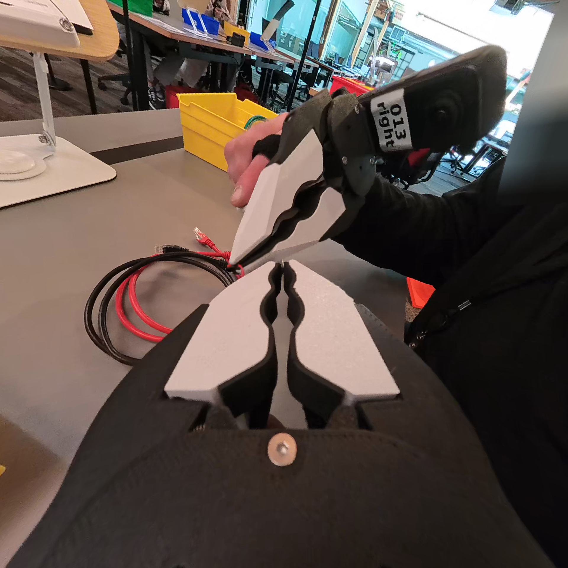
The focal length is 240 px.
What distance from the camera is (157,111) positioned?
2.128ft

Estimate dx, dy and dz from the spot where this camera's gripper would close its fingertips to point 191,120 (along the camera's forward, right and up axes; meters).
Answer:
(0.345, -0.190, 0.324)

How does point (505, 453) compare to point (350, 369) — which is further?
point (505, 453)

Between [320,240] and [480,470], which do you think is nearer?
[480,470]

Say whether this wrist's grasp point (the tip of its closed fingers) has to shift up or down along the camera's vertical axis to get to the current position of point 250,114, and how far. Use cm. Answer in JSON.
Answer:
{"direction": "up", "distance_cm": 43.2}

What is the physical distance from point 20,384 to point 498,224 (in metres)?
0.554

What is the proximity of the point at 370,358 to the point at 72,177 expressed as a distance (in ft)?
1.611

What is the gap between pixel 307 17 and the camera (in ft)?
15.887

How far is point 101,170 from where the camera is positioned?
0.396 m

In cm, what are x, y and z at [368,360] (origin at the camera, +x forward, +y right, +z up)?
(7.2, 2.5, -2.3)

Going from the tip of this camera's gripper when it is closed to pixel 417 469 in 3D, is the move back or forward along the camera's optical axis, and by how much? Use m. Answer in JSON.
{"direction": "back", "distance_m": 0.096}

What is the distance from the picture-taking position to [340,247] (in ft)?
1.542

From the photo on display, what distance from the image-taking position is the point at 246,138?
0.635ft

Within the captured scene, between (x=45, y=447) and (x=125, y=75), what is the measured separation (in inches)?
139.53

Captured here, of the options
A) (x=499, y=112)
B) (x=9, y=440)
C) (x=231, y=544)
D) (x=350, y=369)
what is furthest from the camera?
(x=9, y=440)

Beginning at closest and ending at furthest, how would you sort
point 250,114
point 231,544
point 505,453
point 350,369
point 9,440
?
point 231,544 → point 350,369 → point 9,440 → point 505,453 → point 250,114

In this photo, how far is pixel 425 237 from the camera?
35.9 centimetres

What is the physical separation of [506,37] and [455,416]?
7.731m

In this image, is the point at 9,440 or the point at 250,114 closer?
the point at 9,440

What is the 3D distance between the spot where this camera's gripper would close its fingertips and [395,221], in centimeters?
27.0

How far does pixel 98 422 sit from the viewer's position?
0.188 feet

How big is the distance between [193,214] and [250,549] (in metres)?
0.422

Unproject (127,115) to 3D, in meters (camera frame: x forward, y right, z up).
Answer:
(0.572, -0.375, 0.404)

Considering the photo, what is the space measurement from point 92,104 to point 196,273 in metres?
1.759

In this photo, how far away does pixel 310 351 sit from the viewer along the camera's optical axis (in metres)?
0.075

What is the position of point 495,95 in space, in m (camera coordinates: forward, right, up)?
(0.128, 0.114, 0.101)

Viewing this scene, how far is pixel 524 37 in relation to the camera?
4.406 meters
